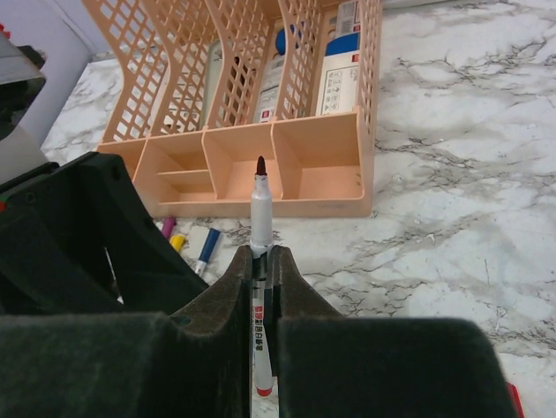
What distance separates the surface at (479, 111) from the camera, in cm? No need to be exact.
35 cm.

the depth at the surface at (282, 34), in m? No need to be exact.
0.49 m.

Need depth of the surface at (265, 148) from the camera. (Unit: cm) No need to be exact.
38 cm.

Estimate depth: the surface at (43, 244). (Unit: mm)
134 mm.

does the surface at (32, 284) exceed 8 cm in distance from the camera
Yes.

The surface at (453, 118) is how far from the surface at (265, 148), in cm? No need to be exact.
20 cm.

